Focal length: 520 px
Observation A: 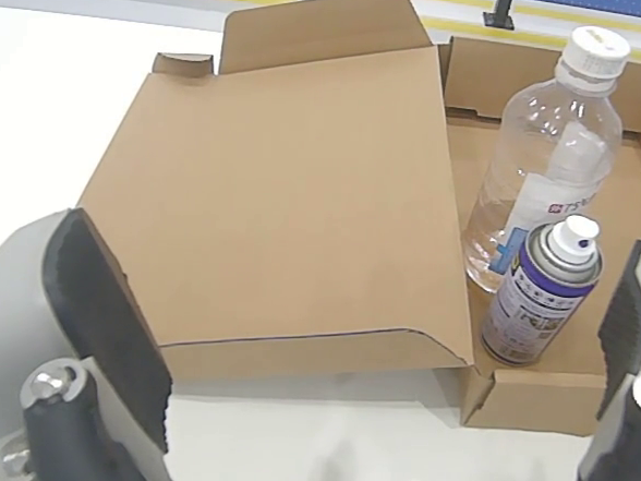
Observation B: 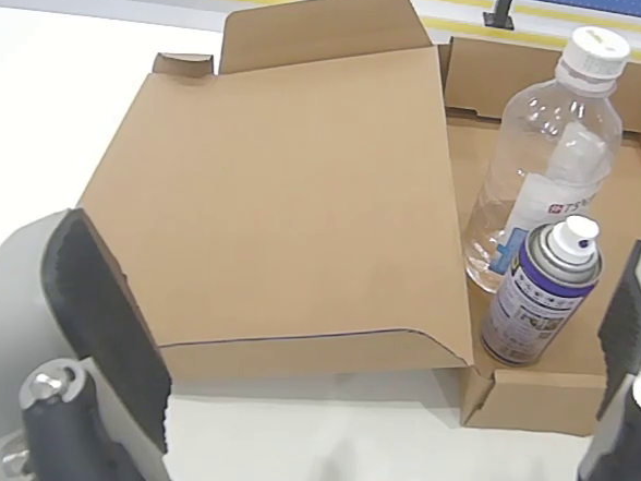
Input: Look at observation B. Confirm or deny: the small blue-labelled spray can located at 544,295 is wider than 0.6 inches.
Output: yes
